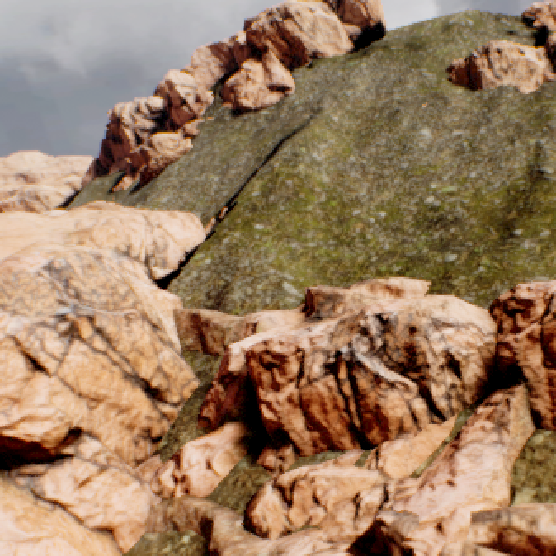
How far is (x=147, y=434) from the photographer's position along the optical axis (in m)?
41.7

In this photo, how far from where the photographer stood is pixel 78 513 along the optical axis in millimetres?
34134

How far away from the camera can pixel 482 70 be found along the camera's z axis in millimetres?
80216

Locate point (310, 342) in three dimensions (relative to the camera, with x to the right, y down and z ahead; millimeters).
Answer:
(2436, 4581, 36617)

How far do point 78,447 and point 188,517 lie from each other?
8.89m

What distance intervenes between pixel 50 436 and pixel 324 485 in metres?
17.6

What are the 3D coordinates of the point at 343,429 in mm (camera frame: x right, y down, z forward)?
(4283, 9817, 32799)

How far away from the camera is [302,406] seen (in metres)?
34.3

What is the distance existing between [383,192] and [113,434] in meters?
43.2

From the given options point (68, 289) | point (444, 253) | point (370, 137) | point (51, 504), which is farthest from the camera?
point (370, 137)

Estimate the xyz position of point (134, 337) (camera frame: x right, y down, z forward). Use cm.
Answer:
(-1065, 488, 4300)

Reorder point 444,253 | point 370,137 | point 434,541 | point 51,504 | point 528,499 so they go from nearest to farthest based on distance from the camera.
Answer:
1. point 434,541
2. point 528,499
3. point 51,504
4. point 444,253
5. point 370,137

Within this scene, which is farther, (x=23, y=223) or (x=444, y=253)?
(x=23, y=223)

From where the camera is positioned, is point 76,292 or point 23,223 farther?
point 23,223

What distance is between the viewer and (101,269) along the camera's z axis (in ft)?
148

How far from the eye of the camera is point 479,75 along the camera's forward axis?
80448 millimetres

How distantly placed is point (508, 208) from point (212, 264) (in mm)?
32424

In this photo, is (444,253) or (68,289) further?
(444,253)

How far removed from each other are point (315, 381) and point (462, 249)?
2377cm

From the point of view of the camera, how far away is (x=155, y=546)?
32.4 m

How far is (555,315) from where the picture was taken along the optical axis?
2937 cm

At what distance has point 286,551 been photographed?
1037 inches

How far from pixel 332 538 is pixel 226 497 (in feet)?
31.9
